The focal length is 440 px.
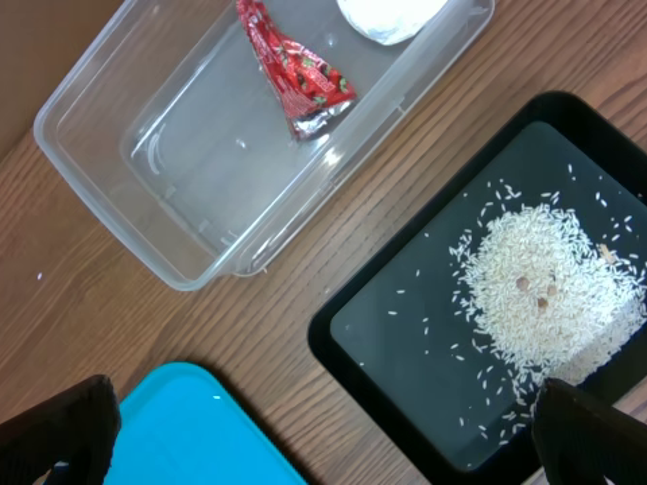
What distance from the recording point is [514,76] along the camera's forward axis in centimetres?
35.5

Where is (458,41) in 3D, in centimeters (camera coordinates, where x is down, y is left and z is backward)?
(-16.6, -11.2, -35.8)

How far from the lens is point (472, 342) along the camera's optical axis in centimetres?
35.3

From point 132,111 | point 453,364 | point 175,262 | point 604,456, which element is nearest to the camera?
point 604,456

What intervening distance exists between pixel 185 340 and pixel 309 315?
122 mm

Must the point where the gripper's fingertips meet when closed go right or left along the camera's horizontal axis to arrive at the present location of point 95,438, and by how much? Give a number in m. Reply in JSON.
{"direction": "left", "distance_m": 0.045}

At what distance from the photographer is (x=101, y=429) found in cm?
9.0

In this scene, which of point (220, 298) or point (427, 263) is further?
point (220, 298)

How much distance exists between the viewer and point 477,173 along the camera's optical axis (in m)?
0.357

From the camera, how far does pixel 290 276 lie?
0.389 meters

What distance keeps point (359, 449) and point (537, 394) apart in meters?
0.151

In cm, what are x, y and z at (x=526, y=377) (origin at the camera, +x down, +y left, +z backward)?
(10.7, -16.0, -34.4)

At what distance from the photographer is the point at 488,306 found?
13.82 inches

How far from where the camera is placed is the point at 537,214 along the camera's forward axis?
1.136 ft

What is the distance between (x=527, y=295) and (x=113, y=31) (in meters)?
0.373

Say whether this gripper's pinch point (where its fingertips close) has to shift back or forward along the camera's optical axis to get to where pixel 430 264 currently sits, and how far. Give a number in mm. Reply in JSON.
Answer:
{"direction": "forward", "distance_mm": 267}

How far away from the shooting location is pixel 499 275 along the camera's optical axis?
350mm

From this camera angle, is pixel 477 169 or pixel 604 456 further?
pixel 477 169

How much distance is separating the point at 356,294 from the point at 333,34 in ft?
0.748

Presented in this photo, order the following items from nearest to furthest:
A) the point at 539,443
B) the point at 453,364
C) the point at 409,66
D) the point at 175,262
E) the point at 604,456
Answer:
the point at 604,456 → the point at 539,443 → the point at 409,66 → the point at 175,262 → the point at 453,364

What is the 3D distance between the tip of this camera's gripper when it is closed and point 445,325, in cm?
28.3

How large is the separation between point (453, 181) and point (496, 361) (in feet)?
0.491

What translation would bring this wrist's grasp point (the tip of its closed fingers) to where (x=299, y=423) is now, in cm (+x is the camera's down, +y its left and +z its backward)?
(12.4, 2.0, -28.7)

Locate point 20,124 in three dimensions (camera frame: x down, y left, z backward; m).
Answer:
(-0.121, 0.310, -0.444)

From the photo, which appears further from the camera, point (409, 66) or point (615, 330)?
point (615, 330)

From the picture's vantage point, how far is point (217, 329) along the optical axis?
401 mm

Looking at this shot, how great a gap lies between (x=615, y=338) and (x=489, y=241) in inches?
4.62
